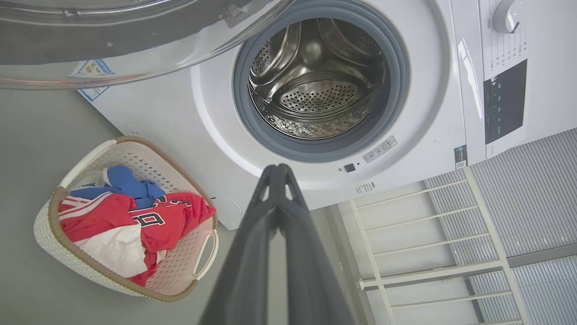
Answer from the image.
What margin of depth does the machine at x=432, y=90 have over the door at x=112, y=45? 157 mm
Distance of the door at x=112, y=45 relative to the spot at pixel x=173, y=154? 333 mm
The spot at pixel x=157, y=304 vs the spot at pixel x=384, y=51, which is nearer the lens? the spot at pixel x=384, y=51
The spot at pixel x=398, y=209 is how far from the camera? 1944 mm
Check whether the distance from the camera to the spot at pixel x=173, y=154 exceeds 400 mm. yes
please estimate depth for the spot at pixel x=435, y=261 1740 mm
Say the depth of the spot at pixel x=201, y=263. 636 mm
